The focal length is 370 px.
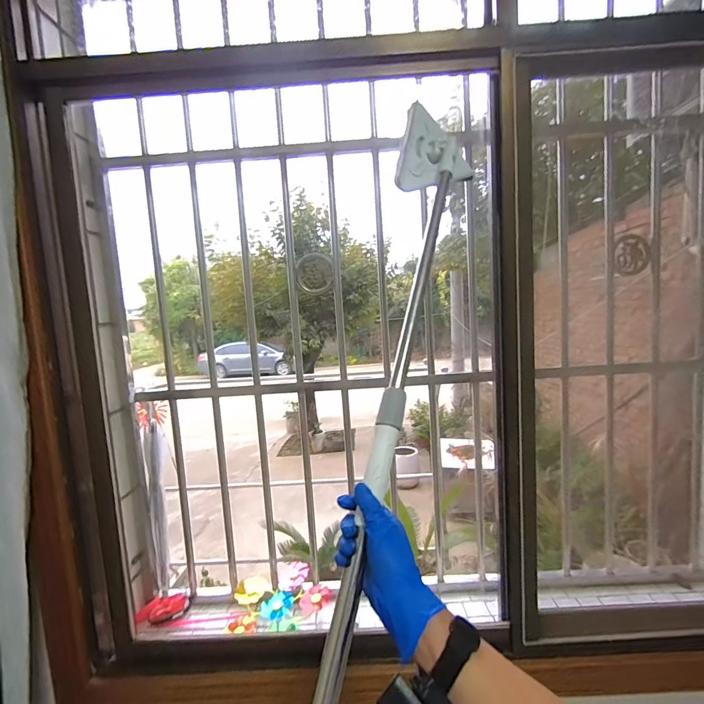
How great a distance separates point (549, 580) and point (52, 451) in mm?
1318

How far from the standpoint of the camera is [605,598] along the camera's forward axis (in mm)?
1025

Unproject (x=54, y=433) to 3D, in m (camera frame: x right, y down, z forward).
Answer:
(-0.650, 0.177, 0.812)

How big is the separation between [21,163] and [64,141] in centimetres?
9.2

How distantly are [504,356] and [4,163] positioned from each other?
3.516 ft

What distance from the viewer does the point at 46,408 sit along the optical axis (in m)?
0.804

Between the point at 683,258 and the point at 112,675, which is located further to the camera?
the point at 683,258

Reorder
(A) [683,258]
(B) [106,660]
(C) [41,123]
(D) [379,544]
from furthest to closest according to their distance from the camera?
(A) [683,258] → (B) [106,660] → (C) [41,123] → (D) [379,544]

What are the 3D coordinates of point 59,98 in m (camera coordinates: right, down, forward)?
(-0.592, -0.513, 0.754)

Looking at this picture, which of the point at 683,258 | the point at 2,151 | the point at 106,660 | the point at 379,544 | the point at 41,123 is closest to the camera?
the point at 379,544

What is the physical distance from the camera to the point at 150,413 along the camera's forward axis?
112.9cm

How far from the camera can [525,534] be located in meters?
0.836

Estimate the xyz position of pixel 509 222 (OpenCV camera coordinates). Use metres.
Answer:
(0.329, -0.270, 0.777)

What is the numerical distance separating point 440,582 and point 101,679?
88.3 cm

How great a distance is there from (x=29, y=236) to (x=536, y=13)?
1.352 m

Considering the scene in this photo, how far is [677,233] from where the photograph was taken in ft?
6.554

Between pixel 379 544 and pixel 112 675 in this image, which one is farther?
pixel 112 675

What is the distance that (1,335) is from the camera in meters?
0.704

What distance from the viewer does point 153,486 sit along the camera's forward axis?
1110 mm

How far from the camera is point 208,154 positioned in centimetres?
99.4

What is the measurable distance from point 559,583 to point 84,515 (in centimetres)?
124.9

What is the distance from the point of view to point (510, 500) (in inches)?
33.31

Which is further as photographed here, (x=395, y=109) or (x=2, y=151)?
(x=395, y=109)
